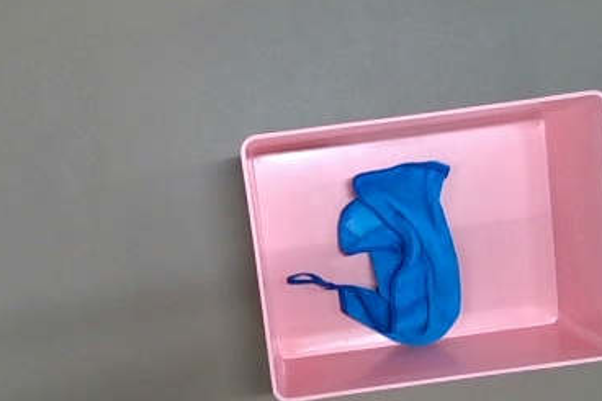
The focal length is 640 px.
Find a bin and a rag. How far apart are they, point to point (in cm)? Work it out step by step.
Bin: pixel (537, 192), depth ≈ 64.6 cm
Rag: pixel (408, 257), depth ≈ 62.9 cm
Gap across the image ≈ 15.3 cm
Depth gap = 64.6 − 62.9 = 1.7 cm
Straight-line distance = √(gap across the image² + depth gap²) = √(15.3² + 1.7²) = 15.4 cm
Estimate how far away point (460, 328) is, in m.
0.666
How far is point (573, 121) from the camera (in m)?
0.585
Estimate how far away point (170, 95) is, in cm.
63.7
